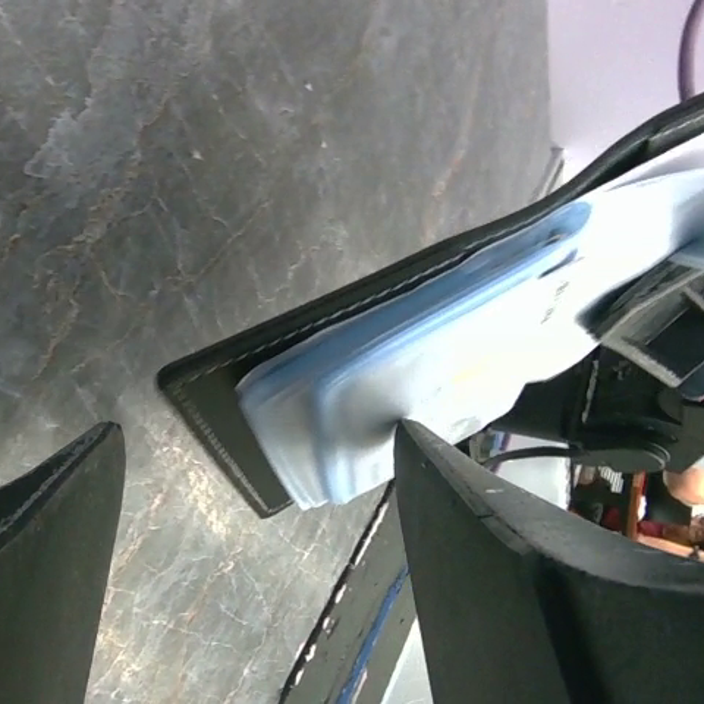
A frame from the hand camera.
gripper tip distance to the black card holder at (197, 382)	34 millimetres
